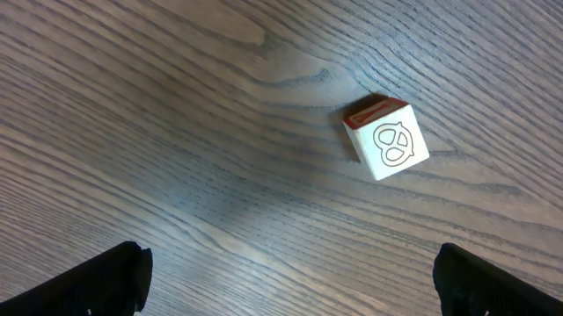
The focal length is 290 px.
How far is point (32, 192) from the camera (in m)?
0.184
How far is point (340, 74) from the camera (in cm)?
16.0
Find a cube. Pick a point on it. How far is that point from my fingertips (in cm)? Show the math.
Where the fingertips would meet: pixel (279, 259), depth ≈ 9.5 cm
Cube: pixel (382, 128), depth ≈ 13.8 cm
Forward = object depth − fingertip depth = 13.8 − 9.5 = 4.3 cm
Right of the fingertips ≈ 4.9 cm
Down from the fingertips ≈ -4.8 cm
Distance = √(forward² + right² + down²) = √(4.3² + 4.9² + (-4.8)²) = 8.1 cm
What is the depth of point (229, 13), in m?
0.151
